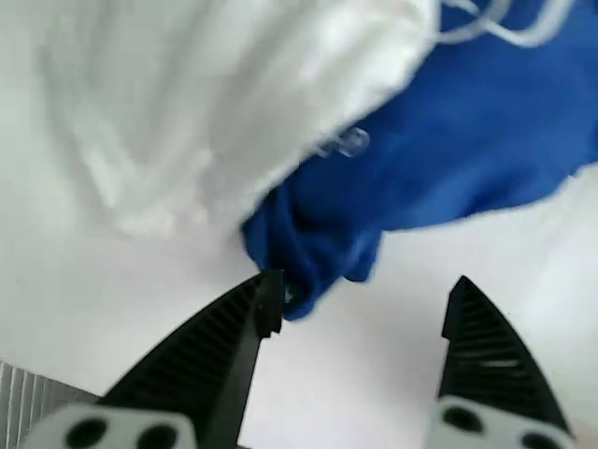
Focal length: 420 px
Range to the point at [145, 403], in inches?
3.2

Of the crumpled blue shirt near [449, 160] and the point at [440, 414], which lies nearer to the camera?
point at [440, 414]

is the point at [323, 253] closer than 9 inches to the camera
Yes.

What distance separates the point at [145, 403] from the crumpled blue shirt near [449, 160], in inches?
4.7

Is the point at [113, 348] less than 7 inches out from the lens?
No.

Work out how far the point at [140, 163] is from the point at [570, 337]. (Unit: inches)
9.9

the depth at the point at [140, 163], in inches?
9.2

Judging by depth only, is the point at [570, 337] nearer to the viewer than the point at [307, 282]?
No.

